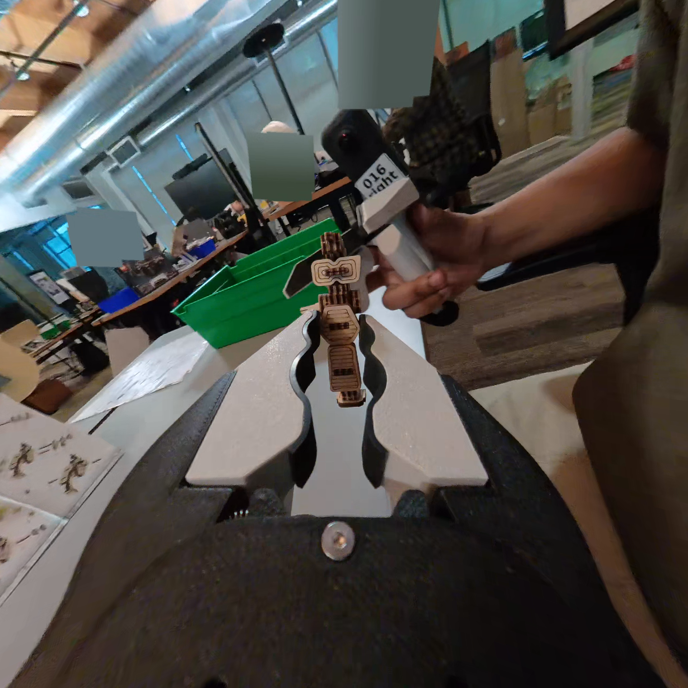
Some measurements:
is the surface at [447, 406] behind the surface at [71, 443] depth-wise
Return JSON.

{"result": false}

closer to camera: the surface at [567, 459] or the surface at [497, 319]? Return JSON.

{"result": "surface at [567, 459]"}

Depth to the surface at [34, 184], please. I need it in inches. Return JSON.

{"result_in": 192.7}

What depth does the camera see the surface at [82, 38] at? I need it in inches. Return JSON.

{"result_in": 137.7}

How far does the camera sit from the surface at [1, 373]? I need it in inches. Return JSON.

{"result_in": 15.1}

